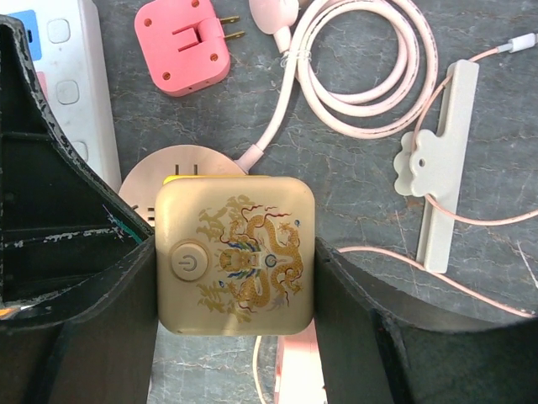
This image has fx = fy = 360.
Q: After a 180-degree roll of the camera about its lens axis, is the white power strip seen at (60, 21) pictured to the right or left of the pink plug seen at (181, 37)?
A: Right
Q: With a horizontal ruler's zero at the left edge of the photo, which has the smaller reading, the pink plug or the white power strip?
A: The white power strip
